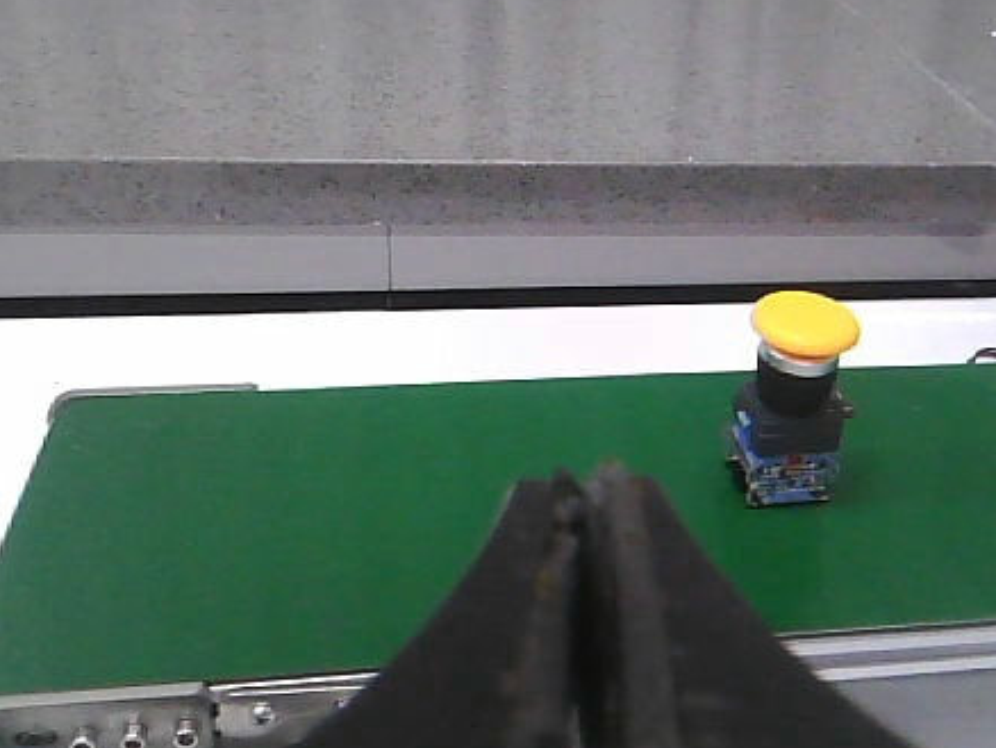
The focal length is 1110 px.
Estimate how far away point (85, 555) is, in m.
0.376
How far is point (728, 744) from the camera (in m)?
0.068
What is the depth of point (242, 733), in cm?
33.6
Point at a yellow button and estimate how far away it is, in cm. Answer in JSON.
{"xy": [803, 323], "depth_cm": 38.9}
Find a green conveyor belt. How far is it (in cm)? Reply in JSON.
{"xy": [249, 533], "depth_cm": 39.0}
